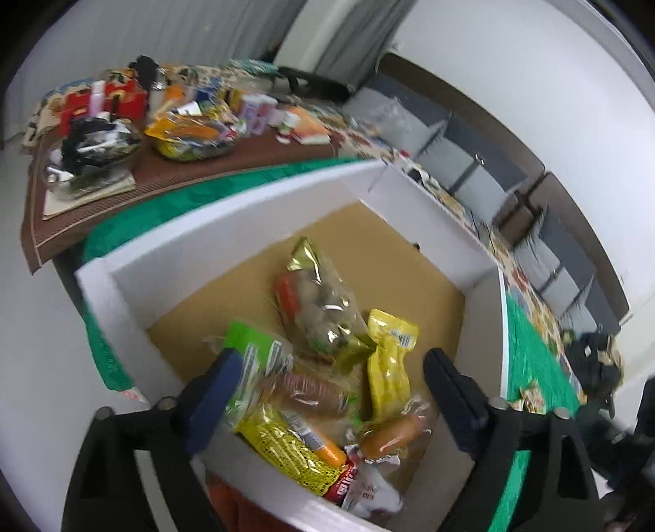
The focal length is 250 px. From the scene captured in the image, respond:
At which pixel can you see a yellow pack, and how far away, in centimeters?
[389, 369], 24.0 centimeters

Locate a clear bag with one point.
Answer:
(323,311)

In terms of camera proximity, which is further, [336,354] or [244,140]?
[244,140]

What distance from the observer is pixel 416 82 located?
120.8 cm

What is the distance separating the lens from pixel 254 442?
147mm

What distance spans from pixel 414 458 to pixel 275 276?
250 mm

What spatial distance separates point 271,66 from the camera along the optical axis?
3.619ft

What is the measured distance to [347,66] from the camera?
1.29 m

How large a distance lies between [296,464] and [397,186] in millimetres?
443

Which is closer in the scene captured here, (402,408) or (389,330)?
(402,408)

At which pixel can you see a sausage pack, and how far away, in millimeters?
[394,435], 158 millimeters

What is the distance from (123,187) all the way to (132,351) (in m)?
0.41

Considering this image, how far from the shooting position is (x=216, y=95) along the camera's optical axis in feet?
1.86

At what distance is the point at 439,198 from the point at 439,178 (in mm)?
213

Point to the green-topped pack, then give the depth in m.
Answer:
(262, 361), 0.168 m

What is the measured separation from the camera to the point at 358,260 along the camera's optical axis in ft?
1.18

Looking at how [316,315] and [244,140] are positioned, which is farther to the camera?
[244,140]

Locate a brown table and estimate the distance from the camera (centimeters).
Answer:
(171, 163), 42.9 centimeters

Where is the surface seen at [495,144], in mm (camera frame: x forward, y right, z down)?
(1115, 966, -726)

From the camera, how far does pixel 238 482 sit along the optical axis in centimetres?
7.2

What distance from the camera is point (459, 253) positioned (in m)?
0.43

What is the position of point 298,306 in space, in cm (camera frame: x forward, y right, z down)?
(21.2, -2.5, 3.4)

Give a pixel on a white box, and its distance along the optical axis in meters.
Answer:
[229,213], 0.176 meters
